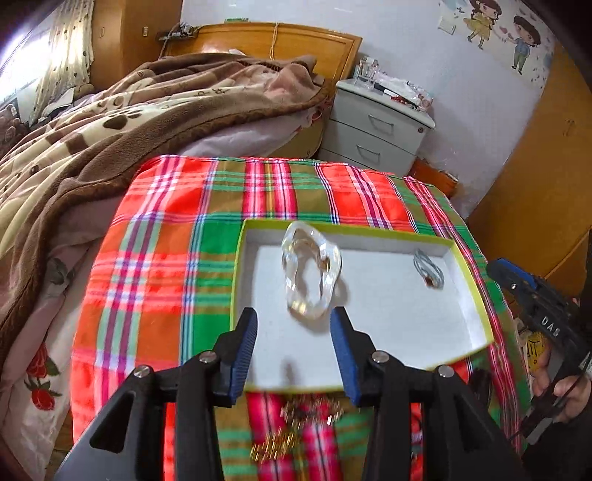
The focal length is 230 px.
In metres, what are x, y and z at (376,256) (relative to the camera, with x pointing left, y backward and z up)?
(-0.098, -0.254, -0.003)

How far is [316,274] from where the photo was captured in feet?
0.74

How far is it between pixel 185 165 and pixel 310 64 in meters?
0.78

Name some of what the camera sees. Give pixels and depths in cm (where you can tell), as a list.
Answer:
- clear bangle [309,272]
- tray [470,292]: 22.3 cm

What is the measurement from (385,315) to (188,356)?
0.18 meters

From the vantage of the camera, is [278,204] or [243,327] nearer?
[243,327]

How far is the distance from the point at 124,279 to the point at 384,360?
22.8 centimetres

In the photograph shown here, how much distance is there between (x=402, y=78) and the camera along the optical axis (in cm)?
84.5

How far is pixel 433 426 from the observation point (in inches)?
1.84

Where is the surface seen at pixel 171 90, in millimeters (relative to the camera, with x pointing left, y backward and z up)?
(472, -618, 639)

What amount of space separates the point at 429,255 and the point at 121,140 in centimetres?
55.4

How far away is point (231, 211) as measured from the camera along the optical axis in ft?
0.84

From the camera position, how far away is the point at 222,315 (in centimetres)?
18.4

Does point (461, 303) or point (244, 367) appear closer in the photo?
point (244, 367)

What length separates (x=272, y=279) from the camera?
213mm

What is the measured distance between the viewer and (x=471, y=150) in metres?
0.90

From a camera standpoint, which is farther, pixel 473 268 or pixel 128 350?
pixel 473 268

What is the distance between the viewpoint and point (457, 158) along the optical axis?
0.98 m
